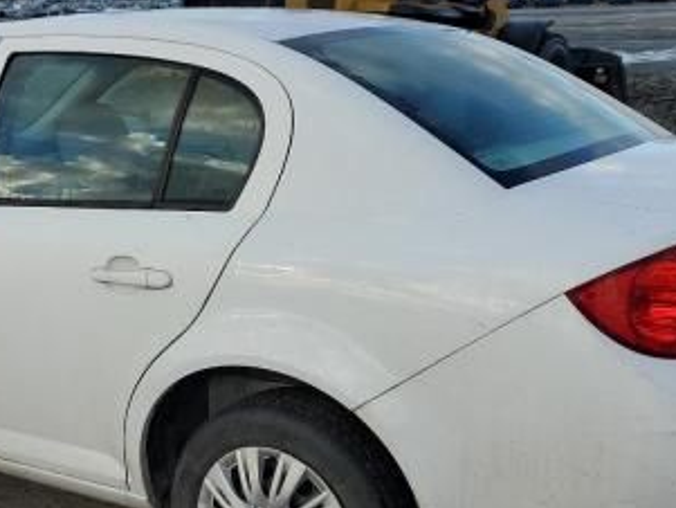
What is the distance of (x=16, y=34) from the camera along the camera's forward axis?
12.1 ft

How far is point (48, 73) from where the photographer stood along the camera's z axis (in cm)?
355

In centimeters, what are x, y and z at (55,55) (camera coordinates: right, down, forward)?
(-86, -60, 356)

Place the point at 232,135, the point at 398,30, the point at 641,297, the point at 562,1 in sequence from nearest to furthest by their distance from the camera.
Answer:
the point at 641,297 → the point at 232,135 → the point at 398,30 → the point at 562,1

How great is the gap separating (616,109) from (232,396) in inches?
63.7

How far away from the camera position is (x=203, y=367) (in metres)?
3.02

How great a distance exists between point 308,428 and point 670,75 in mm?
18936

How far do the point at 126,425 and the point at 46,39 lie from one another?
4.05ft

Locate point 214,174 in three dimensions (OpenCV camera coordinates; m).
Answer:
(-0.33, -0.21, 3.15)

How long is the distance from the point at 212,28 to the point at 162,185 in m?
0.50

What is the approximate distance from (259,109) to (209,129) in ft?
0.54

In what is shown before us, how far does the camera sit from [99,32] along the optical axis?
3.53 metres

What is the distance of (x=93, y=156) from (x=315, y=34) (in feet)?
2.39

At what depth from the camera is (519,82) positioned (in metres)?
3.71

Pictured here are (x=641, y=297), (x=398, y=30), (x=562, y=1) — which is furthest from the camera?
(x=562, y=1)

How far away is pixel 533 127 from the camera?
3.39 m

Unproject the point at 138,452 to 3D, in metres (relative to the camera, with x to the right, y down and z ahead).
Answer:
(-0.55, 0.55, 3.22)

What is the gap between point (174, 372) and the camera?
3.07 meters

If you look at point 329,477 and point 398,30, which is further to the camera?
point 398,30

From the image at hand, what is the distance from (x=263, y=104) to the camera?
123 inches

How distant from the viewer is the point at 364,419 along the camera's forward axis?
2814 mm

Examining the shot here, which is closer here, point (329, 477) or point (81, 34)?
point (329, 477)

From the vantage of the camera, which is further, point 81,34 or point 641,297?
point 81,34
